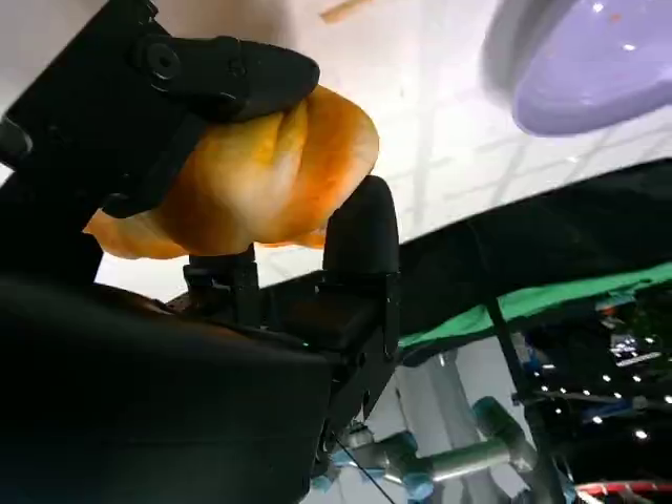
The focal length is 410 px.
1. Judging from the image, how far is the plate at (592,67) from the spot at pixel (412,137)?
0.112 metres.
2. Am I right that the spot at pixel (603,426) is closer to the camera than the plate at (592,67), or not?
No.
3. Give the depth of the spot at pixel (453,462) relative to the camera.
1.115 metres.
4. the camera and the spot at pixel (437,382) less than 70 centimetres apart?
No.
